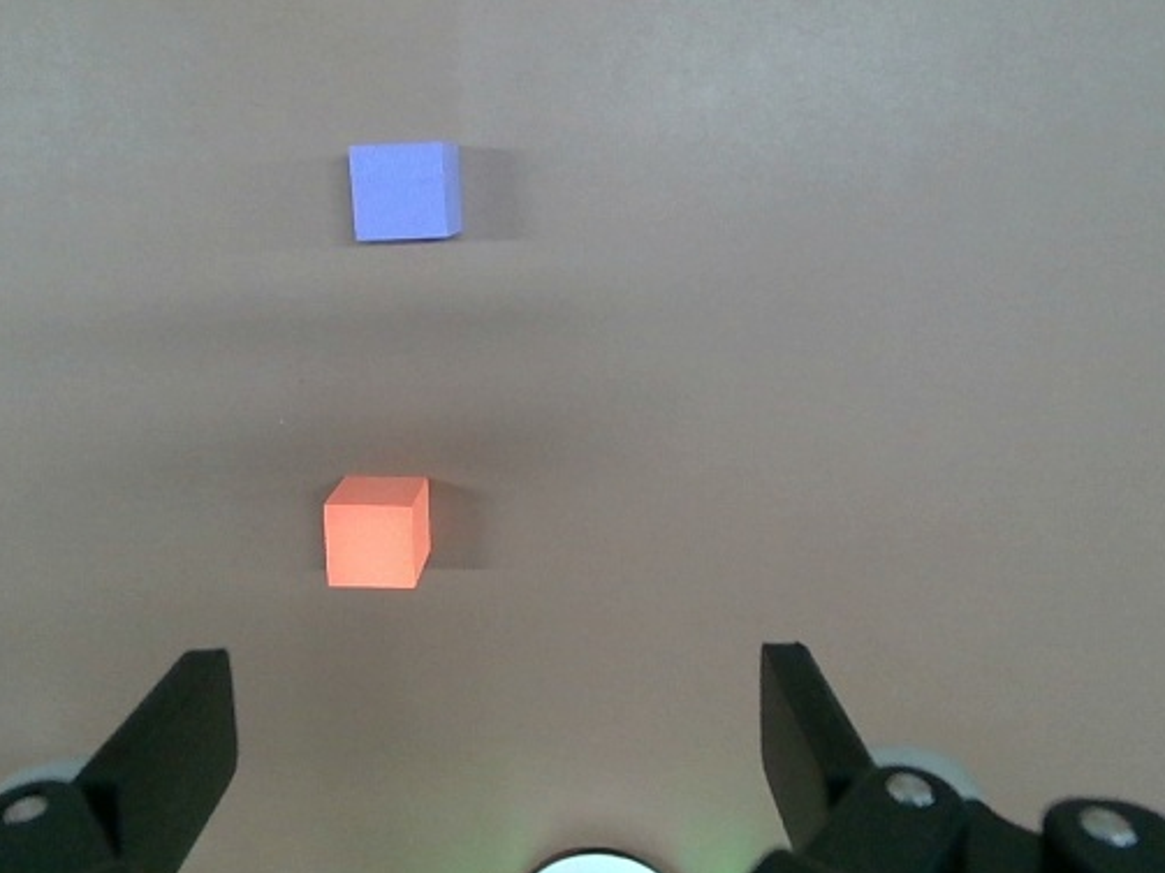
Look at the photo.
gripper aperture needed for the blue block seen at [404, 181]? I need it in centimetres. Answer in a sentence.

The width across the blue block seen at [404, 181] works out to 6.7 centimetres.

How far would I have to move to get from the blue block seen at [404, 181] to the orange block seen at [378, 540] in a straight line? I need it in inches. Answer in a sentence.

The Euclidean distance from the blue block seen at [404, 181] to the orange block seen at [378, 540] measures 9.7 inches.

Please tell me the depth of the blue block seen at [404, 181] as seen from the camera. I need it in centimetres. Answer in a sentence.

In camera coordinates, the blue block seen at [404, 181] has a depth of 56.6 centimetres.

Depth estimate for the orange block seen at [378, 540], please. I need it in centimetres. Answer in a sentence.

Along the camera's viewing axis, the orange block seen at [378, 540] is 61.7 centimetres out.

